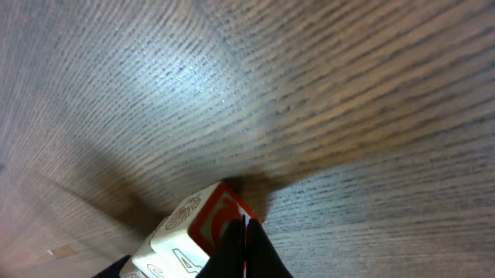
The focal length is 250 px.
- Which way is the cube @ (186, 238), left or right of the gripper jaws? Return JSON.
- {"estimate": "left"}
